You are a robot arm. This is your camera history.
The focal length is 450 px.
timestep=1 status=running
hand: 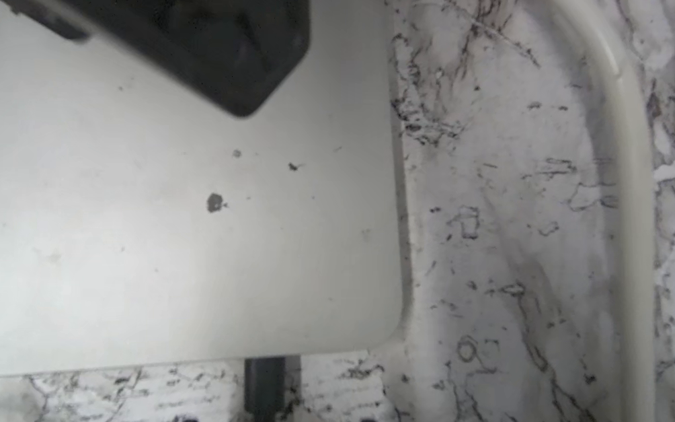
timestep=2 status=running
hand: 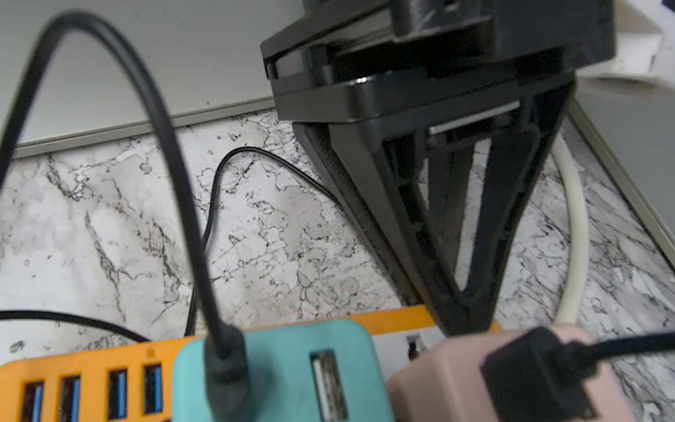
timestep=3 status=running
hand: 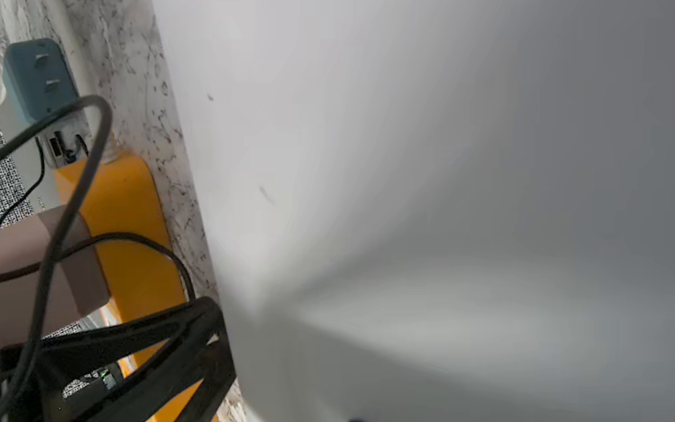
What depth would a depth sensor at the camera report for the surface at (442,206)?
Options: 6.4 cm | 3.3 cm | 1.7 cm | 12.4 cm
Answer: 6.4 cm
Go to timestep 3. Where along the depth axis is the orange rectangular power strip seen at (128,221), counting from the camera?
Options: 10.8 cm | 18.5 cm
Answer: 18.5 cm
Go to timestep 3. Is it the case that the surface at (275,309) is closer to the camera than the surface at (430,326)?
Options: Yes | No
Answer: No
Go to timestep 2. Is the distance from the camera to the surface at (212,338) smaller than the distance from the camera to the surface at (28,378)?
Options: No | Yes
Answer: Yes
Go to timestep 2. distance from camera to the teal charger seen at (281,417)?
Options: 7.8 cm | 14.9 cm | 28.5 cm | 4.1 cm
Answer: 7.8 cm
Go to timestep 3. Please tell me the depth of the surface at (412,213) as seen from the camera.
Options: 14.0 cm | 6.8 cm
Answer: 6.8 cm
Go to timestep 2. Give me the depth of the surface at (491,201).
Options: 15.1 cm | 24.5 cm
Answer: 15.1 cm
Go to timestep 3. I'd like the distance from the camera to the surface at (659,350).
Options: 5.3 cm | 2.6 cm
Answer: 5.3 cm
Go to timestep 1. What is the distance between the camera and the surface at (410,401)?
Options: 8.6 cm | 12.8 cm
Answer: 12.8 cm
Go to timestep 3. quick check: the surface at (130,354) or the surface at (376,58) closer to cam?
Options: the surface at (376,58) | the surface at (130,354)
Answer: the surface at (376,58)
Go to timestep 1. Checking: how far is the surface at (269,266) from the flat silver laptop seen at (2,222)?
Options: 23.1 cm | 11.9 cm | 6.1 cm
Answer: 6.1 cm
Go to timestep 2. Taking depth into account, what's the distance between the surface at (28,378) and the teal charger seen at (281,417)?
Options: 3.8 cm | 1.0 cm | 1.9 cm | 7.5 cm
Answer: 7.5 cm
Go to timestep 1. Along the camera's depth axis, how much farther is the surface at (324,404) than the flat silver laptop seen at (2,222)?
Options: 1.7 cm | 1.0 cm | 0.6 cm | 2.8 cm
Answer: 2.8 cm
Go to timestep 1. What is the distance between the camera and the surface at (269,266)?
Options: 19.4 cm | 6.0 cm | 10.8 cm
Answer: 10.8 cm
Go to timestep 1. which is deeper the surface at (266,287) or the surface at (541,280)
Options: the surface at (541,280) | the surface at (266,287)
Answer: the surface at (541,280)
